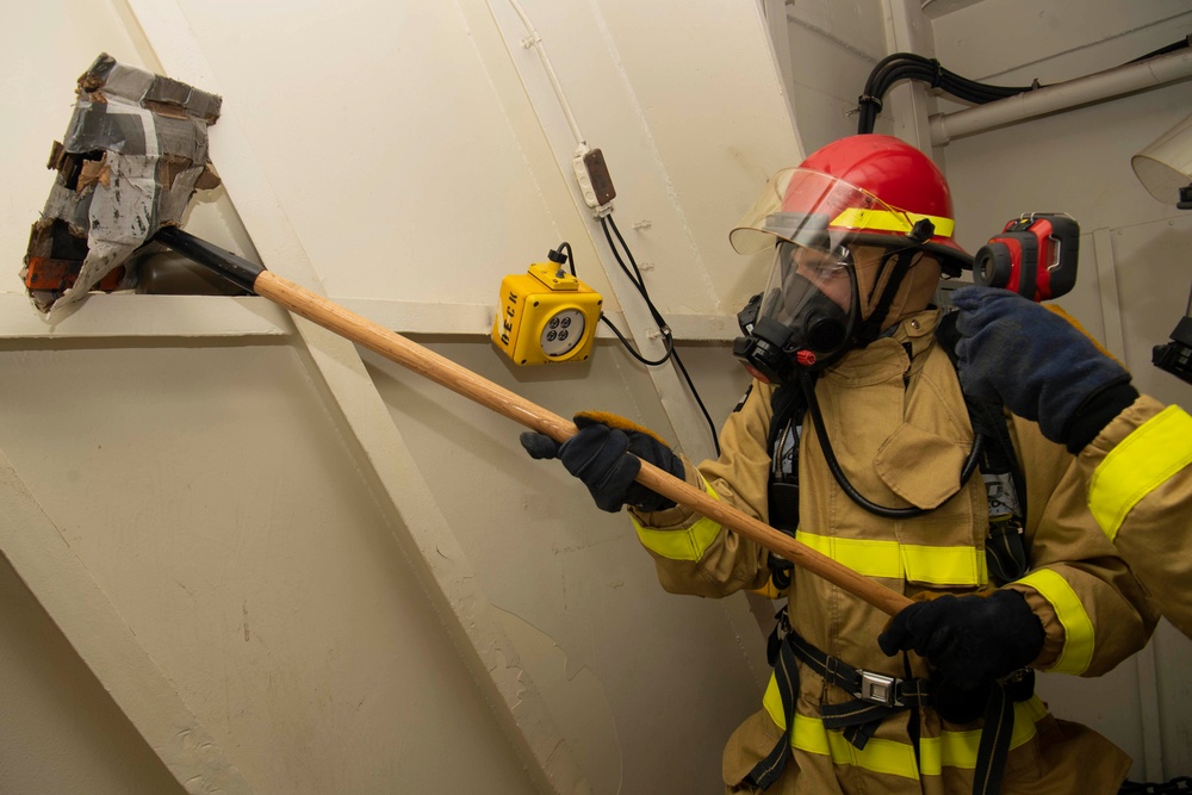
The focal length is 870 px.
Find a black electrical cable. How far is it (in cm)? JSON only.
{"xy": [658, 318], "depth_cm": 165.2}
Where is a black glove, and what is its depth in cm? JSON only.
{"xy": [1038, 366], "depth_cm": 103.6}
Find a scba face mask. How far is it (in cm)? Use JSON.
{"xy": [800, 312], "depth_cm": 130.2}
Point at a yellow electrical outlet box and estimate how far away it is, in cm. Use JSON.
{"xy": [546, 316], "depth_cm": 135.2}
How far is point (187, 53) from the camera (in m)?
1.147
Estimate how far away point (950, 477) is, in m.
1.197
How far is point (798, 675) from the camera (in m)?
1.333
